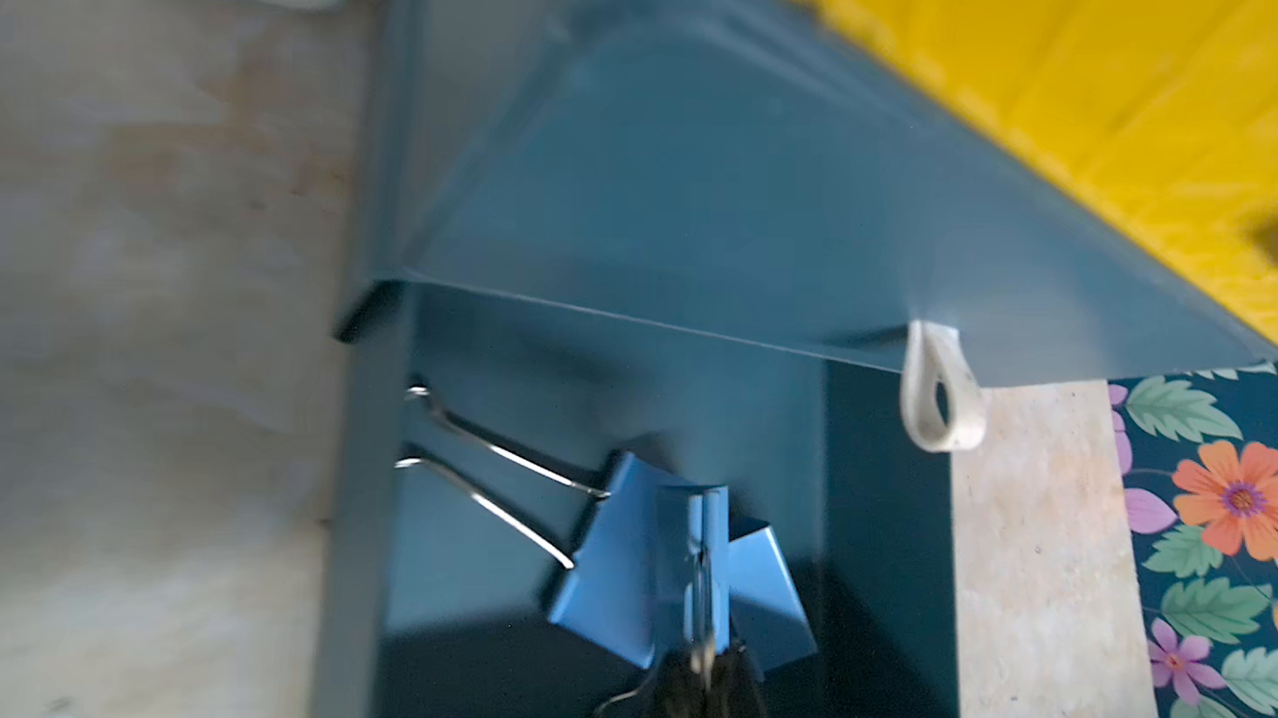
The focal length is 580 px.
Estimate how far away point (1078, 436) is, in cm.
45.2
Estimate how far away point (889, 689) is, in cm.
22.1
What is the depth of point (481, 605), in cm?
16.6
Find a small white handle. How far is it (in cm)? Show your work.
Pixel: (934, 362)
Opposite edges: (901, 386), (978, 386)
Size in pixels = 978 − 901 = 77 px
Real size ≈ 1.4 cm
Distance from the camera = focal length × real size ÷ size in pixels = 580 × 1.4 ÷ 77 = 10.5 cm
